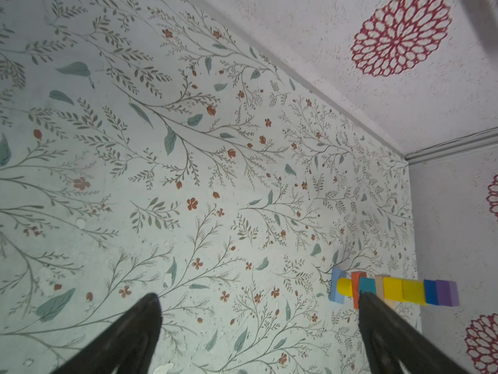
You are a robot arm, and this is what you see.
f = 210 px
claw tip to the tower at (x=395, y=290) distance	0.344 m
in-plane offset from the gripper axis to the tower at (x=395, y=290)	right 0.218 m, down 0.206 m
